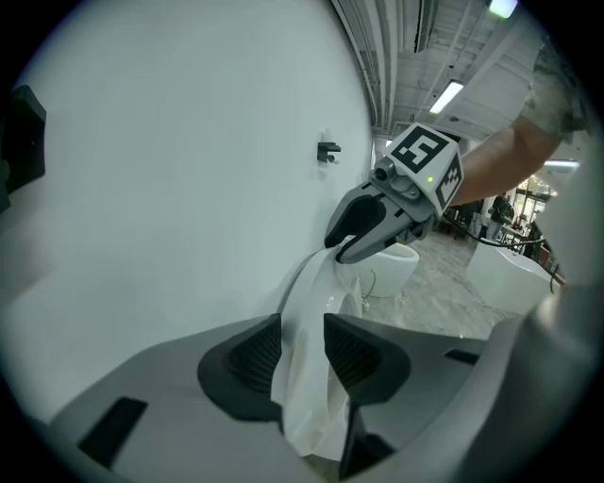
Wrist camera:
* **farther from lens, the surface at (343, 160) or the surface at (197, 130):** surface at (343, 160)
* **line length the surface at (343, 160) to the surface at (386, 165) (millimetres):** 1412
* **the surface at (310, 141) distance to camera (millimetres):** 688
